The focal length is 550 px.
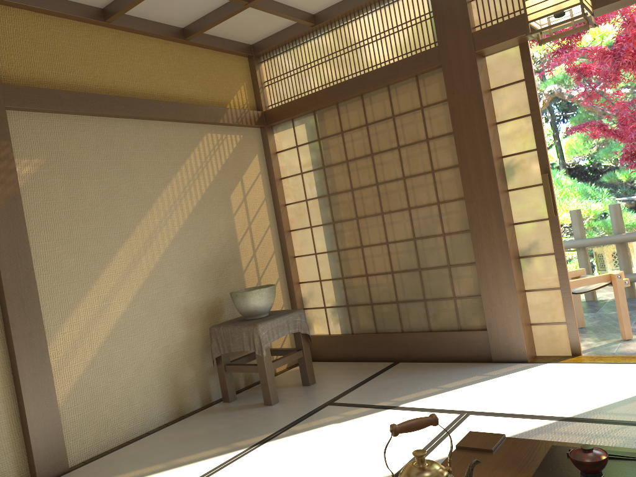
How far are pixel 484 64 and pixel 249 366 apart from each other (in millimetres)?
2785

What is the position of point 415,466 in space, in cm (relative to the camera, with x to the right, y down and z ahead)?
(25, 58, 140)

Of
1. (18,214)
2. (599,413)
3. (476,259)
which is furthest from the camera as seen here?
(476,259)

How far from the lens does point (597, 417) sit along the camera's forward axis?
108 inches

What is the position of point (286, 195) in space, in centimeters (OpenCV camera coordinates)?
(-30, -41, 519)

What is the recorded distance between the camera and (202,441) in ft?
11.2

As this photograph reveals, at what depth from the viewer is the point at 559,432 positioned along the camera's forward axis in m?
2.66

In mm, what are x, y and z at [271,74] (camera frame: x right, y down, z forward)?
(-432, -1527, 5140)

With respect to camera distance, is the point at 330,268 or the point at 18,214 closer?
the point at 18,214

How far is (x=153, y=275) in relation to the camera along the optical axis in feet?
13.3

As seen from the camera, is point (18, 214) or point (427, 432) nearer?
point (427, 432)

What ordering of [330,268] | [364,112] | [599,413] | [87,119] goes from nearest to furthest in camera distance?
[599,413] → [87,119] → [364,112] → [330,268]

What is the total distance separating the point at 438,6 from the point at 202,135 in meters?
2.10

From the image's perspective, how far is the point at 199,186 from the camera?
450 cm

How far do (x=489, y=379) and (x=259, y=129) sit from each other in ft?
9.84

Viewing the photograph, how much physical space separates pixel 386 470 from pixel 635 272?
8.04 meters

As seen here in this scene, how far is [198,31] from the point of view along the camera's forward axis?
4391 millimetres

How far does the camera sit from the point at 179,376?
13.5 feet

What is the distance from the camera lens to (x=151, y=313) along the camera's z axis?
398cm

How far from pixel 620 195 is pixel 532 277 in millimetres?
6067

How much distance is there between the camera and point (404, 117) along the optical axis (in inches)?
172

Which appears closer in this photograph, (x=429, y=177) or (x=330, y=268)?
(x=429, y=177)

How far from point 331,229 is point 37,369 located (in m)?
2.58
